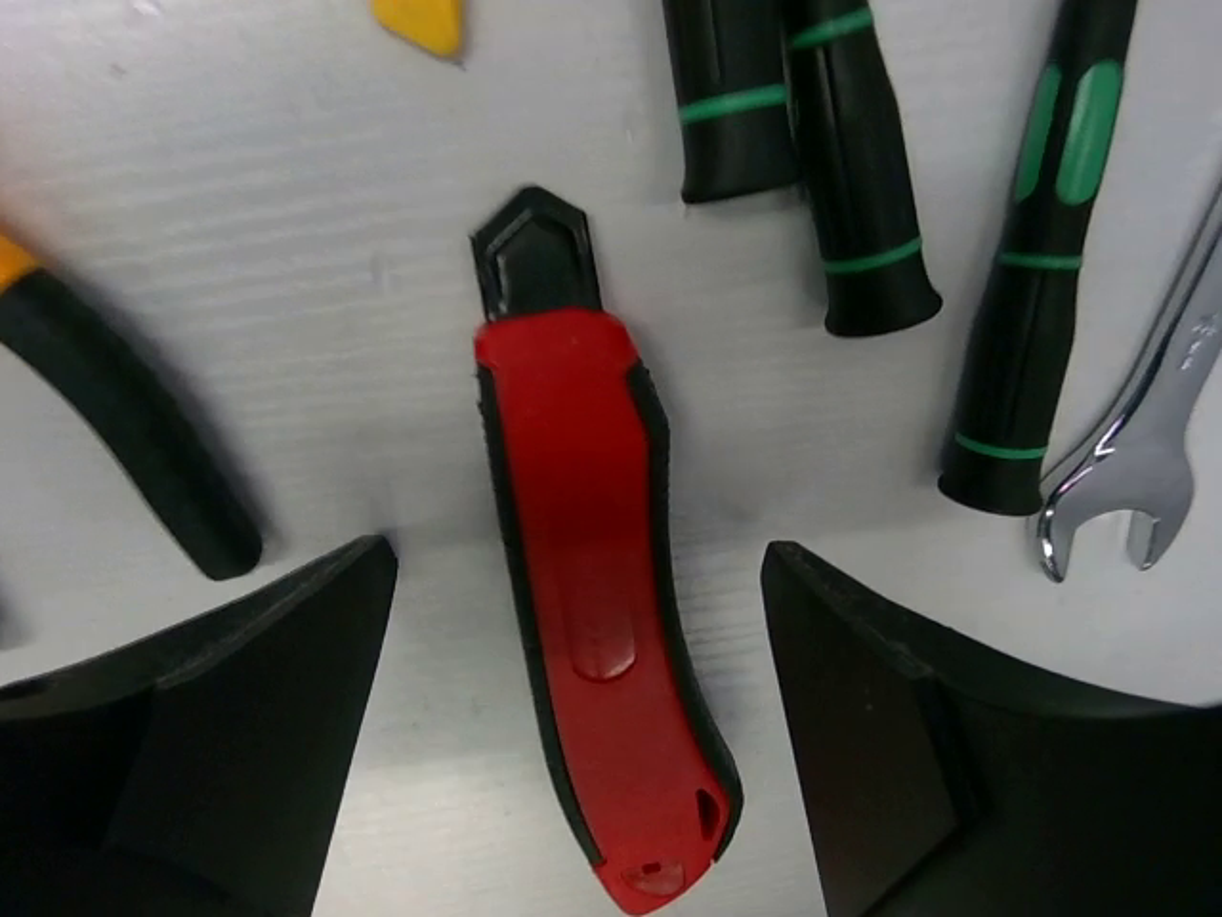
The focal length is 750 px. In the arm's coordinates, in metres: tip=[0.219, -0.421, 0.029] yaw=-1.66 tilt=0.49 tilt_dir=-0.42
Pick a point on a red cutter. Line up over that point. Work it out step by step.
Red cutter: pixel (594, 612)
Spot straight below the gripper: (576, 555)
Gap right in the picture ≈ 0.001 m
Gap up in the picture ≈ -0.003 m
Picture right, in the arm's axes = (cos(yaw), sin(yaw)) = (cos(-1.66), sin(-1.66)) = (-0.089, -0.996)
Picture up, in the arm's axes = (-sin(yaw), cos(yaw)) = (0.996, -0.089)
Move = gap right · picture right + gap up · picture up = 0.001 · (-0.089, -0.996) + (-0.003) · (0.996, -0.089) = (-0.003, -0.001) m
New position = tip + move = (0.219, -0.421) + (-0.003, -0.001) = (0.216, -0.422) m
Length of the move = √((-0.003)² + (-0.001)²) = 0.003 m
Lined up before moving (within 0.02 m)? 0.003 < 0.02, so yes
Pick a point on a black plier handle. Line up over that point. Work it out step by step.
Black plier handle: pixel (115, 430)
Spot straight below the gripper: (576, 555)
Gap right in the picture ≈ -0.075 m
Gap up in the picture ≈ 0.033 m
Picture right, in the arm's axes = (cos(yaw), sin(yaw)) = (cos(-1.66), sin(-1.66)) = (-0.089, -0.996)
Picture up, in the arm's axes = (-sin(yaw), cos(yaw)) = (0.996, -0.089)
Move = gap right · picture right + gap up · picture up = -0.075 · (-0.089, -0.996) + 0.033 · (0.996, -0.089) = (0.040, 0.072) m
New position = tip + move = (0.219, -0.421) + (0.040, 0.072) = (0.259, -0.349) m
Length of the move = √(0.040² + 0.072²) = 0.082 m
Lined up before moving (within 0.02 m)? 0.082 ≥ 0.02, so no
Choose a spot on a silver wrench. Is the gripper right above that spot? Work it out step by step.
Silver wrench: pixel (1146, 449)
Spot straight below the gripper: (576, 555)
Gap right in the picture ≈ 0.120 m
Gap up in the picture ≈ 0.018 m
Picture right, in the arm's axes = (cos(yaw), sin(yaw)) = (cos(-1.66), sin(-1.66)) = (-0.089, -0.996)
Picture up, in the arm's axes = (-sin(yaw), cos(yaw)) = (0.996, -0.089)
Move = gap right · picture right + gap up · picture up = 0.120 · (-0.089, -0.996) + 0.018 · (0.996, -0.089) = (0.007, -0.121) m
New position = tip + move = (0.219, -0.421) + (0.007, -0.121) = (0.226, -0.542) m
Length of the move = √(0.007² + (-0.121)²) = 0.121 m
Lined up (within 0.02 m)? 0.121 ≥ 0.02, so no
